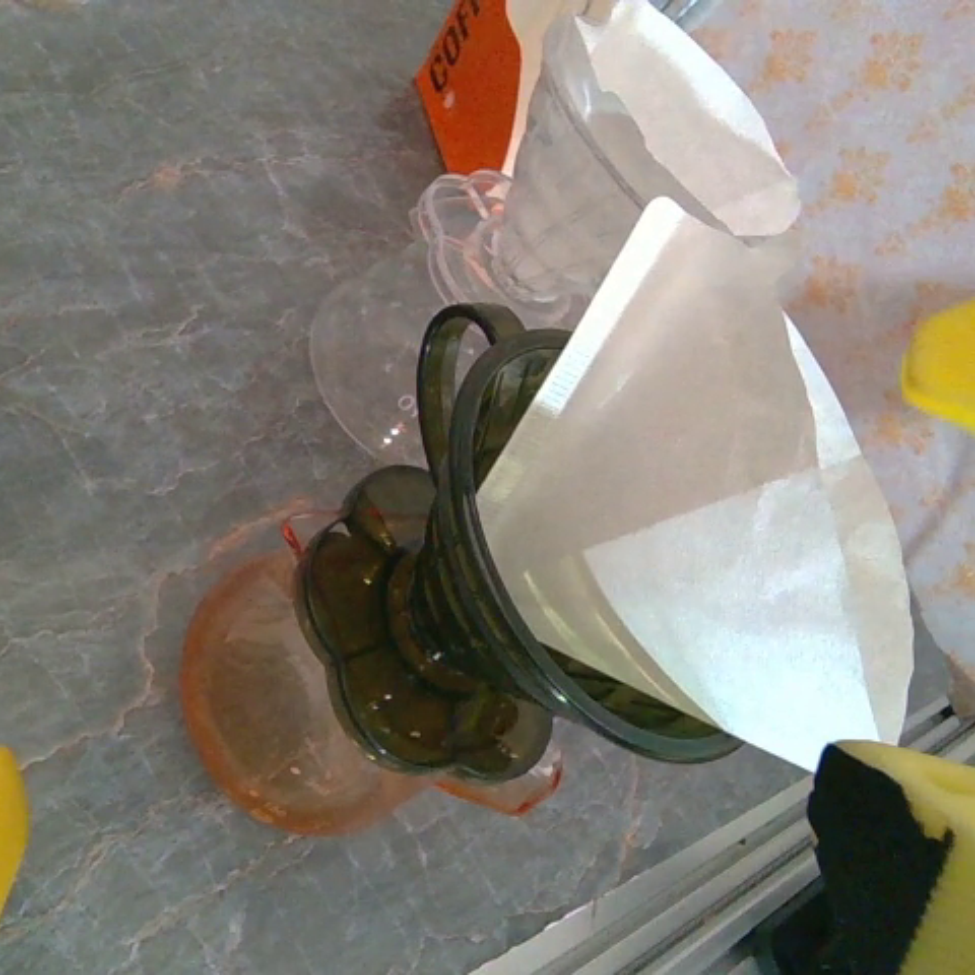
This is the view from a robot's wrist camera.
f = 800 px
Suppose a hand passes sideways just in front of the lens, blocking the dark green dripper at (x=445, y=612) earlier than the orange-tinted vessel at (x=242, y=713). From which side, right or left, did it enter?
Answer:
right
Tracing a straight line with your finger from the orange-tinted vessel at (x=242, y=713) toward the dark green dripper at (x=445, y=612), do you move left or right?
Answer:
right
